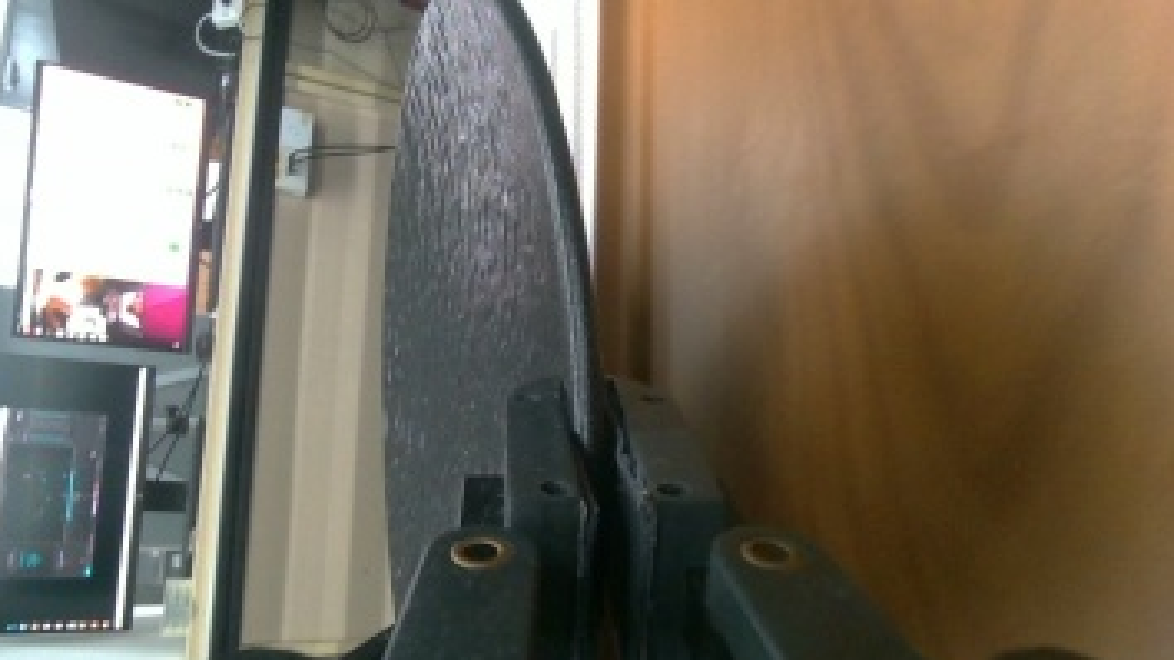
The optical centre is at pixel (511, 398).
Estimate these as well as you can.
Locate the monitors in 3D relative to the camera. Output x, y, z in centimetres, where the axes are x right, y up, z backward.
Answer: (-89.1, 42.9, -161.2)
